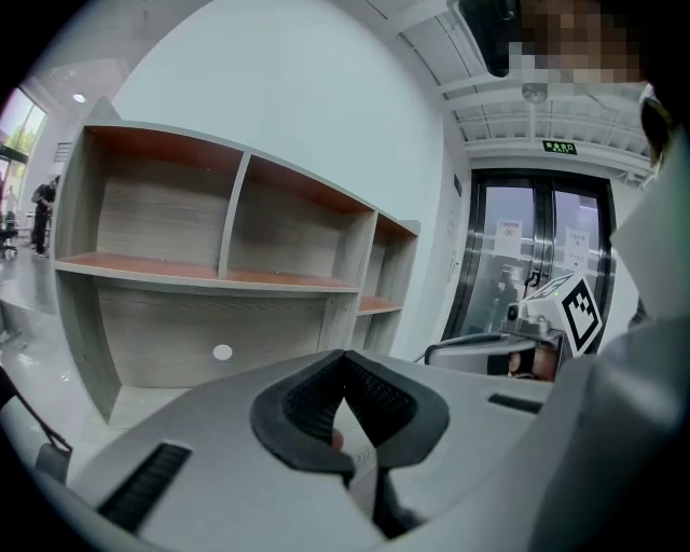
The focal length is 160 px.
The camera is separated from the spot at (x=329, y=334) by 48.8 centimetres.
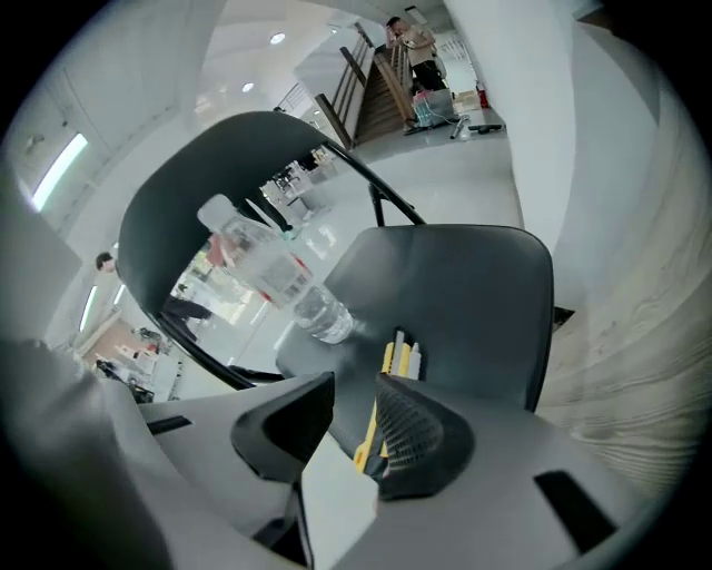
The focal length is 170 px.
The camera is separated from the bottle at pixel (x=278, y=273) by 15.2 centimetres.
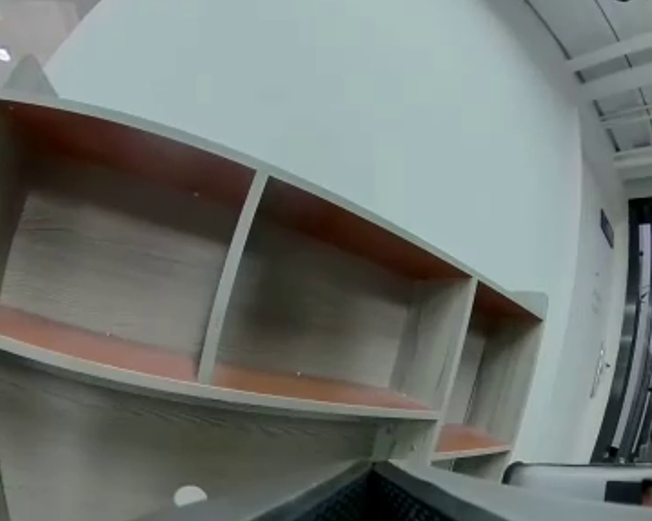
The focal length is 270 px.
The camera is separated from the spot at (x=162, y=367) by 24.1 centimetres.
